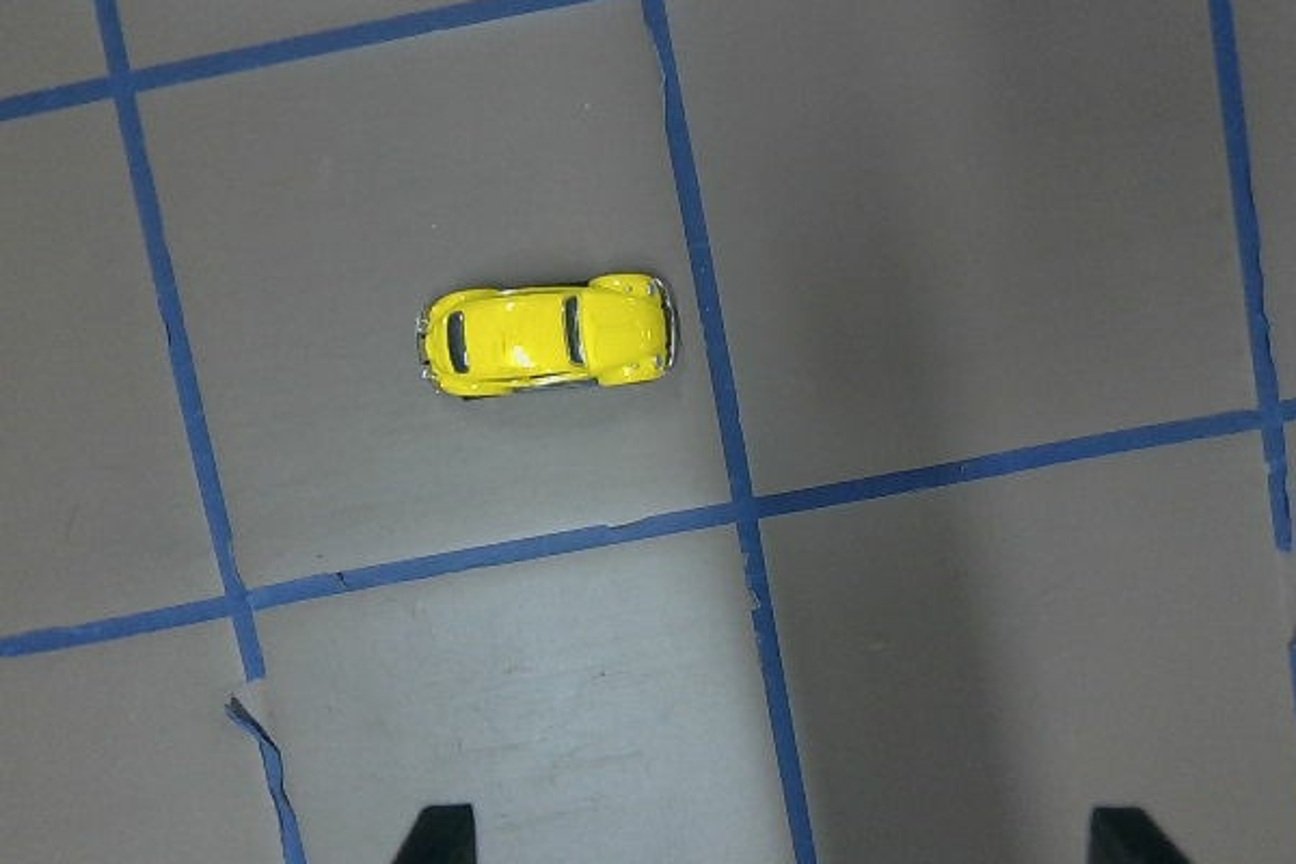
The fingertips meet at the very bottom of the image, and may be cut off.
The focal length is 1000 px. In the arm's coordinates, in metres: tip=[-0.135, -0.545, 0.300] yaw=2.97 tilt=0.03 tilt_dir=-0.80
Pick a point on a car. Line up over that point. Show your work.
Car: pixel (545, 338)
Where the gripper would land: (741, 537)
Gap right in the picture ≈ -0.083 m
Gap up in the picture ≈ 0.090 m
Picture right, in the arm's axes = (cos(yaw), sin(yaw)) = (cos(2.97), sin(2.97)) = (-0.985, 0.171)
Picture up, in the arm's axes = (-sin(yaw), cos(yaw)) = (-0.171, -0.985)
Move = gap right · picture right + gap up · picture up = -0.083 · (-0.985, 0.171) + 0.090 · (-0.171, -0.985) = (0.066, -0.103) m
Goal = tip + move = (-0.135, -0.545) + (0.066, -0.103) = (-0.069, -0.648) m
Length of the move = √(0.066² + (-0.103)²) = 0.122 m
Already lined up (within 0.02 m)? 0.122 ≥ 0.02, so no
